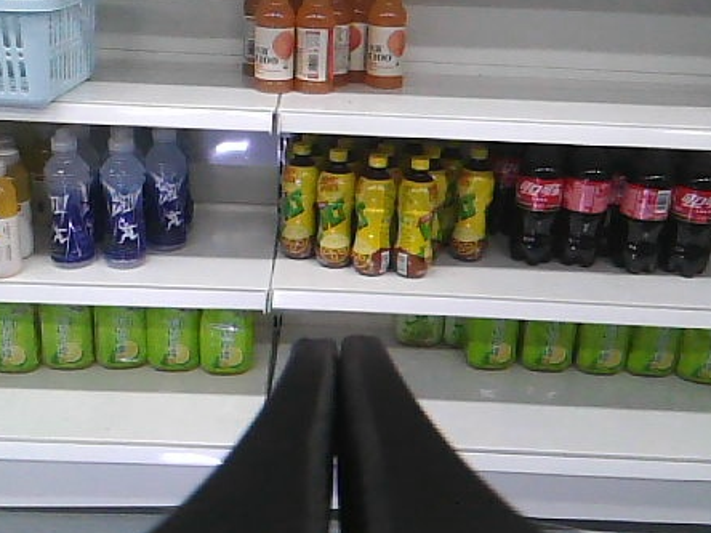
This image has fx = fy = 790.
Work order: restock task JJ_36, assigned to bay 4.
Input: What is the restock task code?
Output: The restock task code is JJ_36.
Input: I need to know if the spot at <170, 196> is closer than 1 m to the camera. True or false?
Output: false
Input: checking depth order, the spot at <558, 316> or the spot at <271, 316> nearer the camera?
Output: the spot at <558, 316>
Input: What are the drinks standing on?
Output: White shelves
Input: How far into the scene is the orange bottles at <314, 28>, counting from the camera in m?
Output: 1.21 m
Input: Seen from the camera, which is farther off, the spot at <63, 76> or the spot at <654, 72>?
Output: the spot at <654, 72>
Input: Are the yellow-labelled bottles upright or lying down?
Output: Upright
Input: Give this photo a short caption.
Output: Bottled drinks on store shelves
